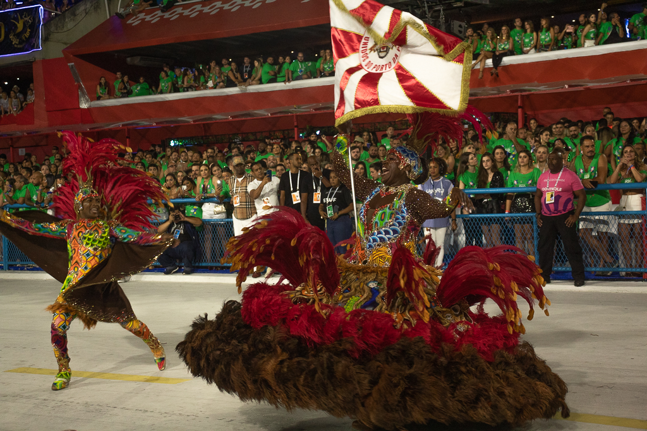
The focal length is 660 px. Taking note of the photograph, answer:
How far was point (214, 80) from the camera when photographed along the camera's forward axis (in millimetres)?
19484

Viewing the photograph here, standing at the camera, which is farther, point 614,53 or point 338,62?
point 614,53

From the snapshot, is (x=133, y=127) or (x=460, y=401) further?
(x=133, y=127)

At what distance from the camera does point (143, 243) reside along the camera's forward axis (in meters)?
5.98

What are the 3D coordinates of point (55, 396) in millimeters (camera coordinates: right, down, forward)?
(-2105, 1427, 5176)

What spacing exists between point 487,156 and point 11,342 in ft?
22.9

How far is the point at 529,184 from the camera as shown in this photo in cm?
970

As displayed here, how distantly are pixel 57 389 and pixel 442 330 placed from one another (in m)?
3.42

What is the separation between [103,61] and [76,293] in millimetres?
18953

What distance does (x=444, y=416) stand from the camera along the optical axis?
334 cm

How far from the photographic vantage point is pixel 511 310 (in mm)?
3527

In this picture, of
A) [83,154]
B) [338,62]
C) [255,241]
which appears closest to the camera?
[255,241]

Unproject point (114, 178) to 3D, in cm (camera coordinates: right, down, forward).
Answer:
(-188, -33, 591)

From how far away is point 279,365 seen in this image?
3.52 meters

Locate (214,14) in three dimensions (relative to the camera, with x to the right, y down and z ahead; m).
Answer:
(-3.33, -6.14, 20.11)

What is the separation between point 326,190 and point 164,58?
15885mm

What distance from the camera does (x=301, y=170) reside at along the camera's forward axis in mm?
10781

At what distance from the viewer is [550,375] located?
11.8 feet

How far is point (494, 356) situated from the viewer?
3496 millimetres

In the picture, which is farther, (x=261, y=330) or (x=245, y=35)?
(x=245, y=35)

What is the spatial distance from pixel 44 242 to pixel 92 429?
2325 mm

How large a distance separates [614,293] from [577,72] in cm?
674

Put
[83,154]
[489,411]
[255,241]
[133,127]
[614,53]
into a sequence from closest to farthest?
[489,411]
[255,241]
[83,154]
[614,53]
[133,127]
